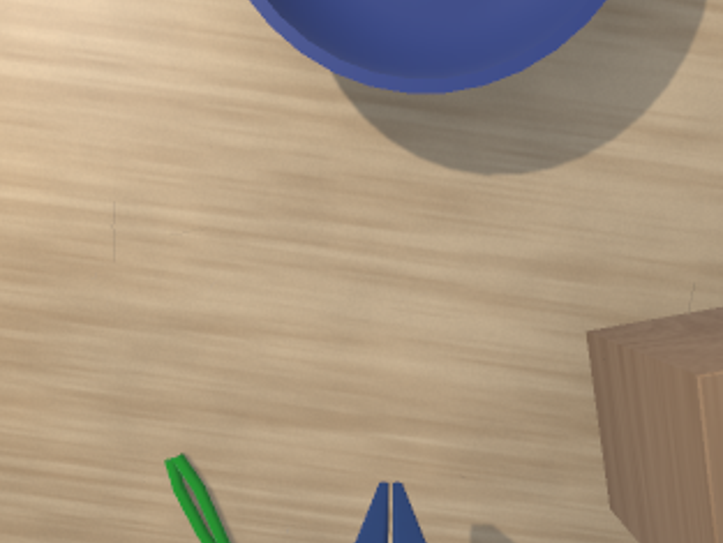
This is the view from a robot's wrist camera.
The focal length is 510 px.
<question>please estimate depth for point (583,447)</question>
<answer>5.3 inches</answer>
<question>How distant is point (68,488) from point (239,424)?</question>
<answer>2.1 inches</answer>
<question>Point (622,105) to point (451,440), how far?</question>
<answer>3.9 inches</answer>
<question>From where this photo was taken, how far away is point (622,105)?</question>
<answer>5.2 inches</answer>
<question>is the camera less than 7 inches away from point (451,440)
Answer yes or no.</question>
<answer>Yes</answer>
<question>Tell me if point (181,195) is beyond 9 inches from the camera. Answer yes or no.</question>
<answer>No</answer>
